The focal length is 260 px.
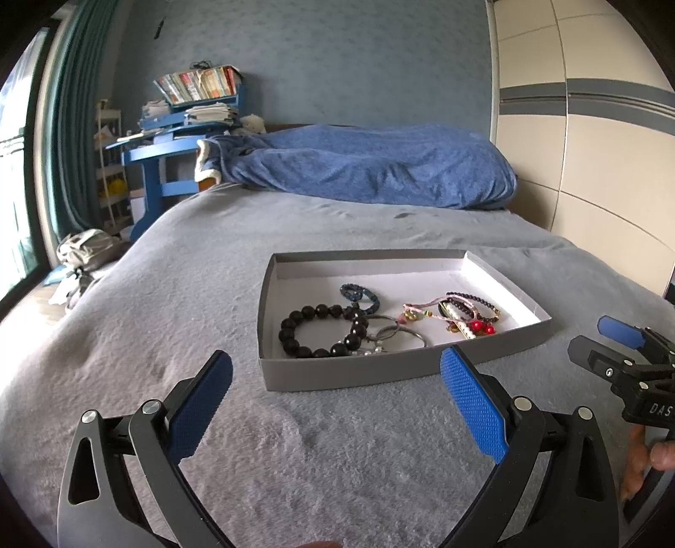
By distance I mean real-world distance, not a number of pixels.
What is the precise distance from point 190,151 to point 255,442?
5.076ft

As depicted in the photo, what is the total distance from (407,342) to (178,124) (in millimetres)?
1851

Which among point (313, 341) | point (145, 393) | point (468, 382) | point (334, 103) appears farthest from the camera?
point (334, 103)

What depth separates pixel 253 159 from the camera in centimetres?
92.9

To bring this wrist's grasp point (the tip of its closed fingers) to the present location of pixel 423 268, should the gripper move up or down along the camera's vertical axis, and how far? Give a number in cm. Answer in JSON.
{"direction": "up", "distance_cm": 5.0}

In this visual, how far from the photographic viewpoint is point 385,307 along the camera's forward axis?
29.2 cm

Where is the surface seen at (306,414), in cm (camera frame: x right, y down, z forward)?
(-2.2, 9.5, 16.4)

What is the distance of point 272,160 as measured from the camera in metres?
0.945

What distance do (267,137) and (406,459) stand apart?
1410 millimetres

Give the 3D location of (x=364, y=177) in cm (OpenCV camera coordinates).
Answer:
(10.5, -39.6, 96.2)

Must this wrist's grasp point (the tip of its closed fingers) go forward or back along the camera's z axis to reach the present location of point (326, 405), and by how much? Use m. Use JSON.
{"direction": "forward", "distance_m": 0.042}

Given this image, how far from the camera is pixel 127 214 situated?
1459 millimetres

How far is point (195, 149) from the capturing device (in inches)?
45.48

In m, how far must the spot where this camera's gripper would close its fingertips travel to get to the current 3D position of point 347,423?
0.071

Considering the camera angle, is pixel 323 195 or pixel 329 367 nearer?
pixel 329 367

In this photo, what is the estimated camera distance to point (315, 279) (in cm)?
34.1

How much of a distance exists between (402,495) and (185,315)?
0.266m

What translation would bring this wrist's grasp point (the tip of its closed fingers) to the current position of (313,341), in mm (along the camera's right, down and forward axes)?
(-22, 23, 103)

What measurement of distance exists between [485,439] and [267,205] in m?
0.782

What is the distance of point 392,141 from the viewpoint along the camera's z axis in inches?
42.43

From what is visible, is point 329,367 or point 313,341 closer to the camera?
point 329,367

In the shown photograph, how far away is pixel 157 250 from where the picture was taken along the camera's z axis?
382mm

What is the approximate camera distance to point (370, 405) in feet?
0.568

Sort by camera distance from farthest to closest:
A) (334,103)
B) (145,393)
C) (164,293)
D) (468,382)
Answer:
(334,103) → (164,293) → (145,393) → (468,382)

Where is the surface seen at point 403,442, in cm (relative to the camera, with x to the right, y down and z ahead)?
(4.4, 10.9, 14.4)

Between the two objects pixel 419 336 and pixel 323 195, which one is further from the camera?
pixel 323 195

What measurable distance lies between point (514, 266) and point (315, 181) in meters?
0.772
